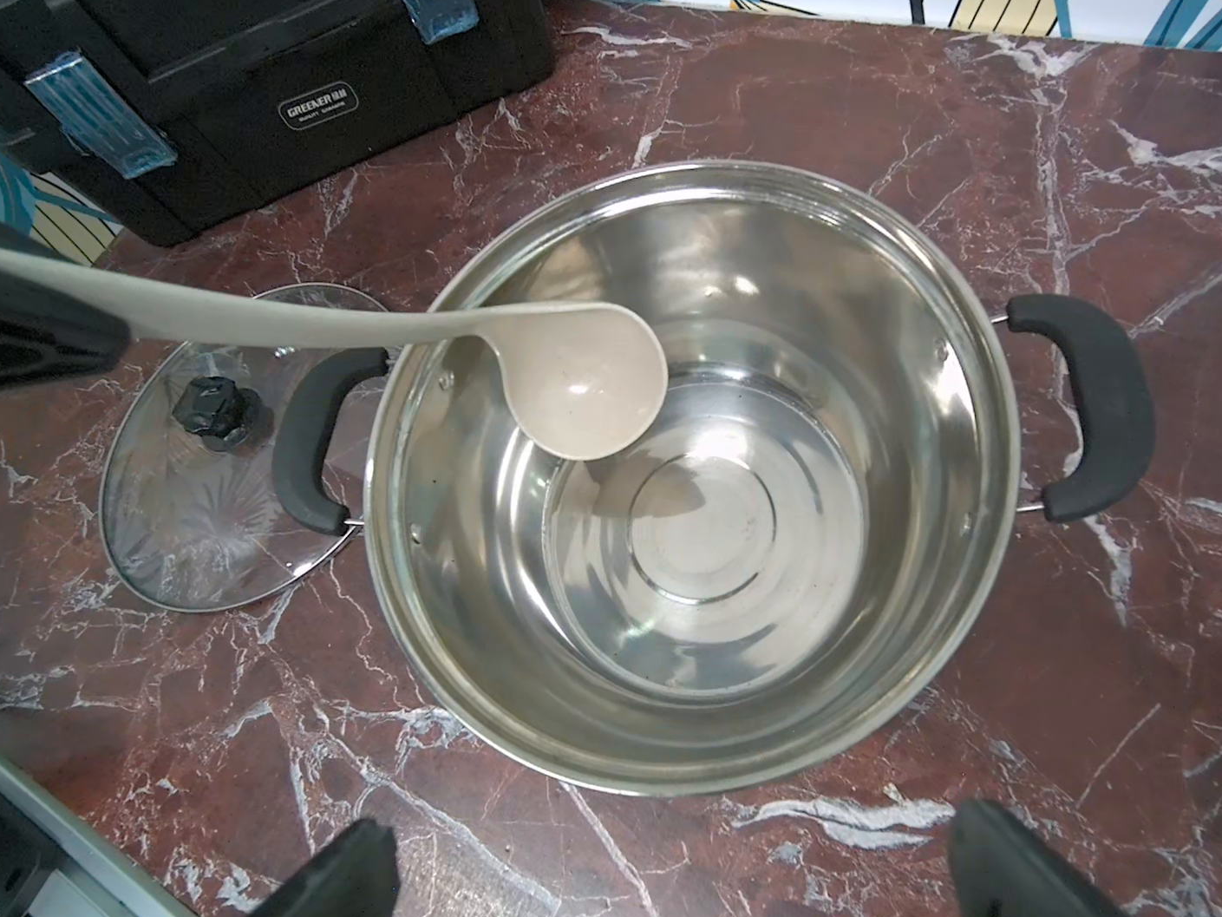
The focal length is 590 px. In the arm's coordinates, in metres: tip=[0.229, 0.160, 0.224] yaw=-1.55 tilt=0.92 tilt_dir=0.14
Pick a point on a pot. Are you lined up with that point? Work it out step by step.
Pot: pixel (675, 615)
Where the gripper would land if lowered straight down: (739, 808)
Offset right in the image ≈ -0.032 m
Offset up in the image ≈ 0.090 m
Image right, in the arm's axes = (cos(yaw), sin(yaw)) = (cos(-1.55), sin(-1.55)) = (0.021, -1.000)
Image up, in the arm's axes = (-sin(yaw), cos(yaw)) = (1.000, 0.021)
Move = offset right × image right + offset up × image up = -0.032 × (0.021, -1.000) + 0.090 × (1.000, 0.021) = (0.089, 0.034) m
New position = tip + move = (0.229, 0.160) + (0.089, 0.034) = (0.318, 0.194) m
Distance to move = √(0.089² + 0.034²) = 0.095 m
Lined up (within 0.02 m)? 0.095 ≥ 0.02, so no
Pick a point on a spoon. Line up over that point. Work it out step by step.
Spoon: pixel (582, 362)
Where the gripper would land if lowered straight down: (739, 808)
Offset right in the image ≈ -0.067 m
Offset up in the image ≈ 0.189 m
Image right, in the arm's axes = (cos(yaw), sin(yaw)) = (cos(-1.55), sin(-1.55)) = (0.021, -1.000)
Image up, in the arm's axes = (-sin(yaw), cos(yaw)) = (1.000, 0.021)
Move = offset right × image right + offset up × image up = -0.067 × (0.021, -1.000) + 0.189 × (1.000, 0.021) = (0.188, 0.071) m
New position = tip + move = (0.229, 0.160) + (0.188, 0.071) = (0.417, 0.231) m
Distance to move = √(0.188² + 0.071²) = 0.201 m
Already lined up (within 0.02 m)? 0.201 ≥ 0.02, so no
